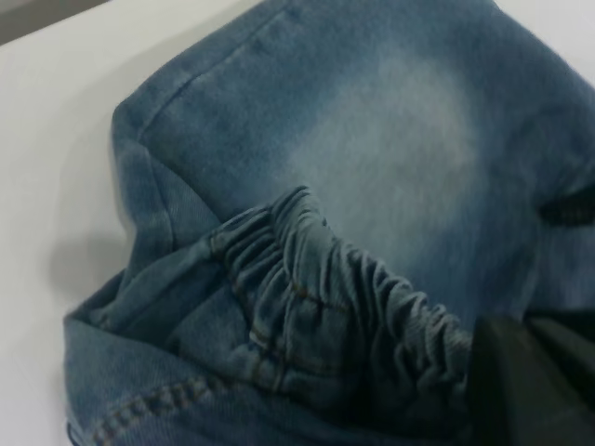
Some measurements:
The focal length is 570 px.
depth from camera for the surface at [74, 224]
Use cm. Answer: Approx. 29.6 centimeters.
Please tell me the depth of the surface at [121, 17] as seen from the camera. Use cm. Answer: Approx. 32.5 centimeters.
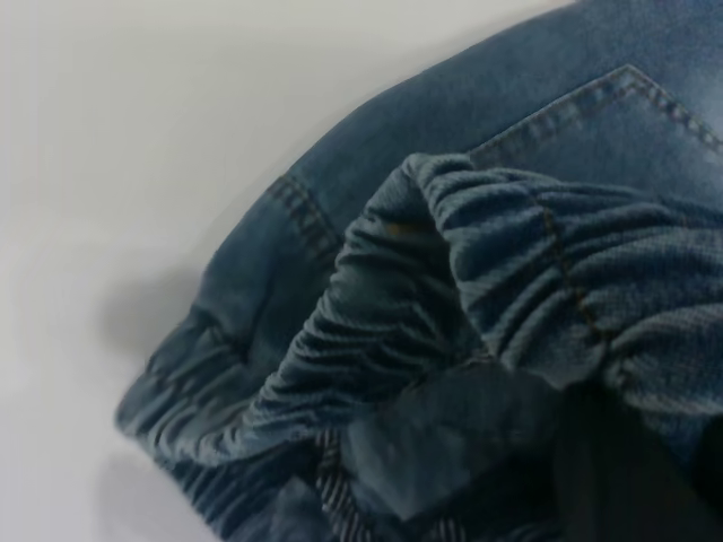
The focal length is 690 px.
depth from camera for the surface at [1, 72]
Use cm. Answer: Approx. 23.6 centimeters.
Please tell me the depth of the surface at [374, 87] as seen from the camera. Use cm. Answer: Approx. 25.8 centimeters.
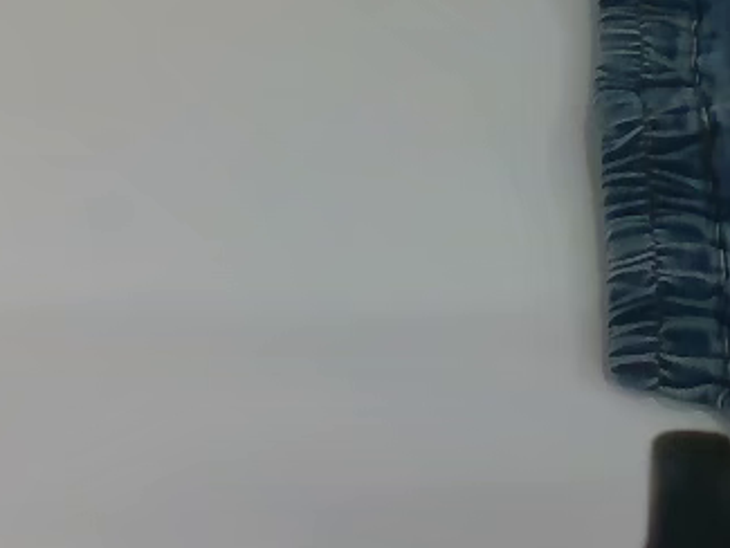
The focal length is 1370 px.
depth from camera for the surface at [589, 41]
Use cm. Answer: Approx. 57.4 centimeters.
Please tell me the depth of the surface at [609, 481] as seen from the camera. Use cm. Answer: Approx. 46.0 centimeters.
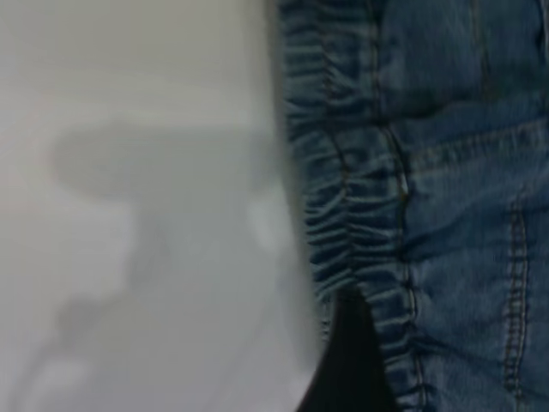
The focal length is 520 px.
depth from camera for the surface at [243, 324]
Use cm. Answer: Approx. 23.2 centimeters.
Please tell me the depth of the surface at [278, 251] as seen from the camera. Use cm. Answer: Approx. 23.3 centimeters.
